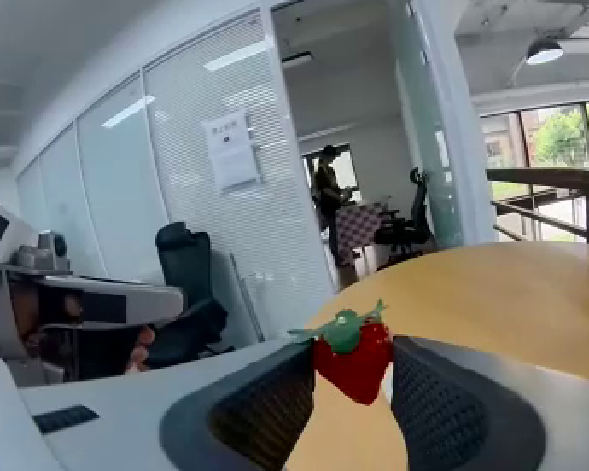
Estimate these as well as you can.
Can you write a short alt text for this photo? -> A gripper holds a strawberry in an office with glass partitions, while a person stands in the room beyond.
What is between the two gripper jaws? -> A red strawberry with green leaves
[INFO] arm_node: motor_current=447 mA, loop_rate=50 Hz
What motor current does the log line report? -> The log line reports a motor current of 447 mA.
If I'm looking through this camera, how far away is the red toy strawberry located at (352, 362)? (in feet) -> 0.3
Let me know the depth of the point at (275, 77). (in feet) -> 4.7
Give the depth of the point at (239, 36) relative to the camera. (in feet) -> 4.7
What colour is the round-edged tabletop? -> Light yellowish wood
